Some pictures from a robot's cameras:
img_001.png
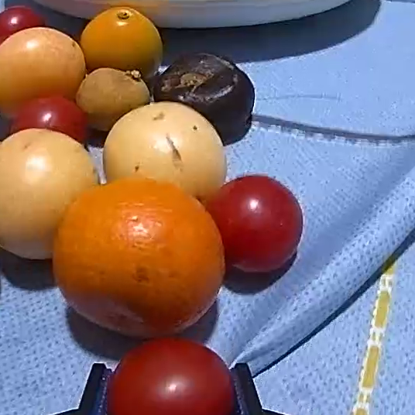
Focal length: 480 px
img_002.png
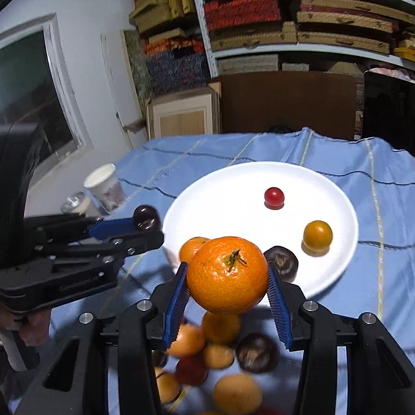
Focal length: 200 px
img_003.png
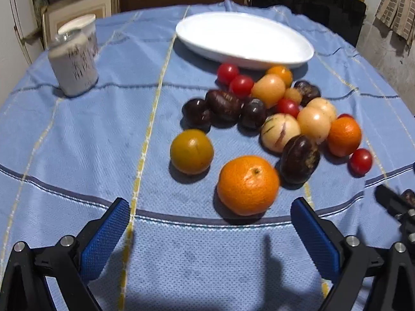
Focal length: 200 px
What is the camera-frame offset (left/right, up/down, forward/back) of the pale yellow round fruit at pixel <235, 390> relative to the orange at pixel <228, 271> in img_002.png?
0.6 cm to the right, then 11.1 cm down, then 1.8 cm forward.

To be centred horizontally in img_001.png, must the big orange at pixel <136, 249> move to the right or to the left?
Right.

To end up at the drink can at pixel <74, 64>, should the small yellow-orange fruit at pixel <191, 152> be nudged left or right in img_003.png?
Left.

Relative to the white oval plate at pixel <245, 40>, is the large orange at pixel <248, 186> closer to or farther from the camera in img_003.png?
Closer.

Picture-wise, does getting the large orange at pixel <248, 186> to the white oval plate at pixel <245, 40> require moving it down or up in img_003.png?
Up.

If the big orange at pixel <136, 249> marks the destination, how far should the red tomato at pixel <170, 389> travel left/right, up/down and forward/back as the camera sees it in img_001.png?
0.8 cm to the left, then 3.1 cm up, then 0.6 cm forward.

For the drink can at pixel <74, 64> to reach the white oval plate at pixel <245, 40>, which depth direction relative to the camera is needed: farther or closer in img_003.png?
Farther.

